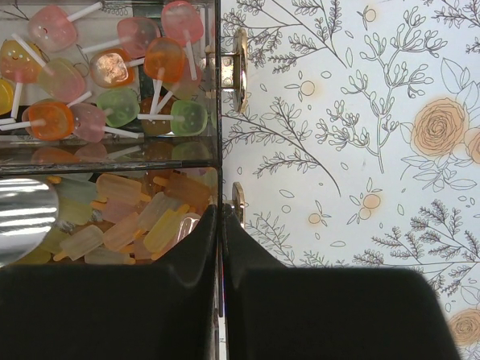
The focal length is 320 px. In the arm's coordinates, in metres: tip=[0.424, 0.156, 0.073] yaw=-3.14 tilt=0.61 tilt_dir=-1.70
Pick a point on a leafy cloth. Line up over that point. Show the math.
Leafy cloth: at (351, 134)
Where the gripper would land: (216, 193)
Offset right in the image ≈ 0.091 m
Offset up in the image ≈ 0.026 m
Image right, in the arm's axes = (cos(yaw), sin(yaw)) = (cos(-3.14), sin(-3.14)) = (-1.000, -0.002)
Image up, in the arm's axes = (-sin(yaw), cos(yaw)) = (0.002, -1.000)
Move = offset right * image right + offset up * image up = 0.091 * (-1.000, -0.002) + 0.026 * (0.002, -1.000) = (-0.091, -0.026) m
New position = tip + move = (0.424, 0.156) + (-0.091, -0.026) = (0.333, 0.130) m
Distance to move = sqrt((-0.091)^2 + (-0.026)^2) = 0.095 m
Lined up before the move (within 0.02 m)? 0.095 >= 0.02, so no
